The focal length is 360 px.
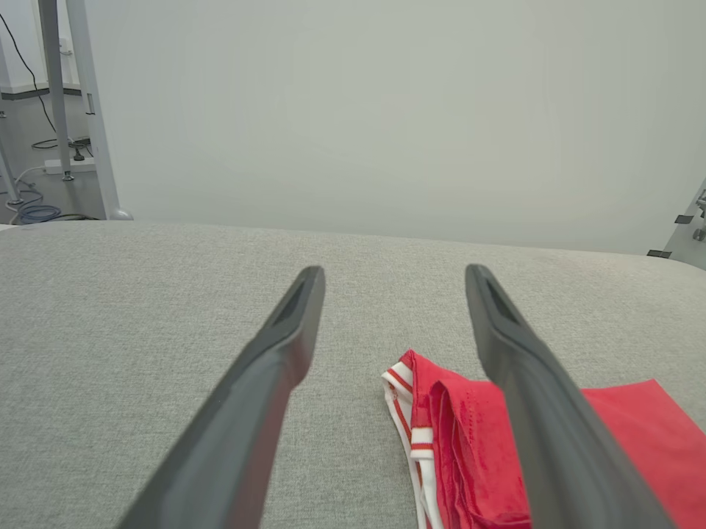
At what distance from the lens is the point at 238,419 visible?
65 mm

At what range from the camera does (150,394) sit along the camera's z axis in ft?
0.81

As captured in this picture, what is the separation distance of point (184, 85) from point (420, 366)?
2.018 feet

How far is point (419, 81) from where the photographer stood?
23.46 inches

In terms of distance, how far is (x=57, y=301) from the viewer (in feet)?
1.04

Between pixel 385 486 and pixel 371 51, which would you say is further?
pixel 371 51

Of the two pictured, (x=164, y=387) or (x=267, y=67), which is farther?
(x=267, y=67)

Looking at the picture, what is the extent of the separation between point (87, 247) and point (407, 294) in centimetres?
34.4

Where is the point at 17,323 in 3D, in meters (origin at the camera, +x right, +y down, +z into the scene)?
(-0.263, 0.047, 0.291)

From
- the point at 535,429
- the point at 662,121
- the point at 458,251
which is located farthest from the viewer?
the point at 662,121

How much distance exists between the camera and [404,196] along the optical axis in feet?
2.32

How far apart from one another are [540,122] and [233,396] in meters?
0.73

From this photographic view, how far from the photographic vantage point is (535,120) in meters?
0.63

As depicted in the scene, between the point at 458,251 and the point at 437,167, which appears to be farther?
the point at 437,167

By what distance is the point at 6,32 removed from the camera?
2.17 meters

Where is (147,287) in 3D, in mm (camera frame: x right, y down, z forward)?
(-188, 21, 341)

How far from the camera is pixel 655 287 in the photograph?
0.46 metres

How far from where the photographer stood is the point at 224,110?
62.7cm

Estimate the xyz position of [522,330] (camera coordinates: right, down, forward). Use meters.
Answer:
(0.038, 0.015, 0.078)

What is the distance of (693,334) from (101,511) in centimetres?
54.3

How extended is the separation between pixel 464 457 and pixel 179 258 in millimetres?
333

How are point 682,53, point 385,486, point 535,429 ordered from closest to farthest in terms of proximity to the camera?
point 535,429, point 385,486, point 682,53

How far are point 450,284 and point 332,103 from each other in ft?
1.33
